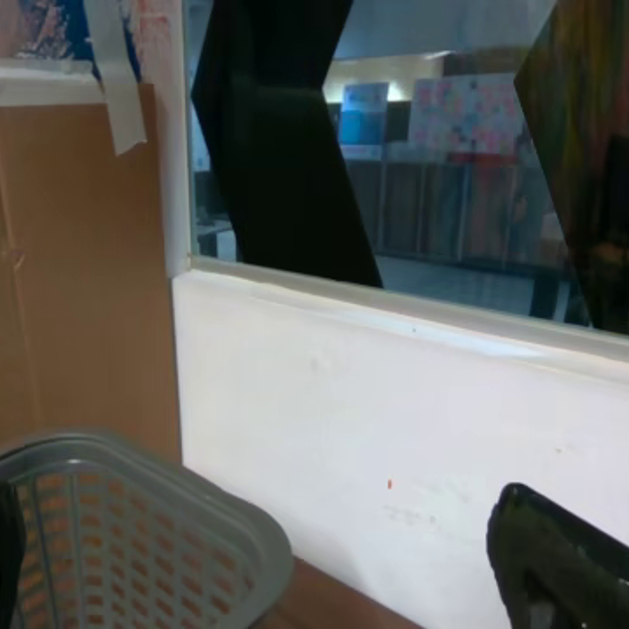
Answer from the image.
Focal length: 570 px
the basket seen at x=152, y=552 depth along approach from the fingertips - 0.29 m.
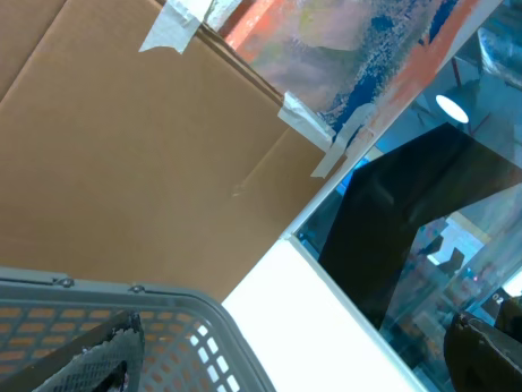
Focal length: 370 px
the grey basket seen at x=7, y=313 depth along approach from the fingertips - 0.23 m.
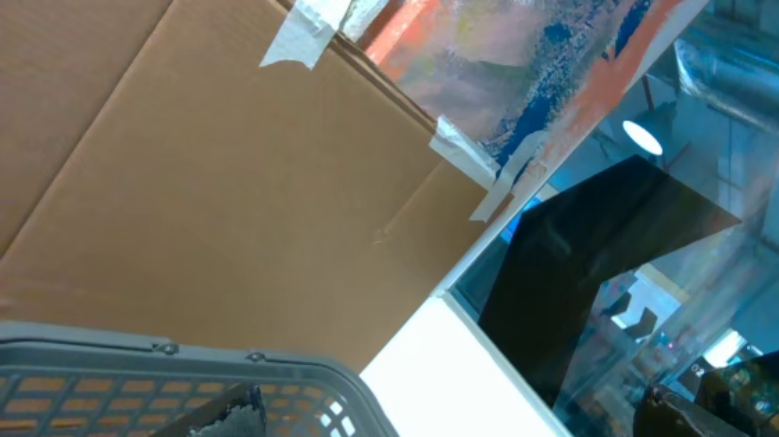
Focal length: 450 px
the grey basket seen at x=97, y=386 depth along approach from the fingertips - 0.23 m.
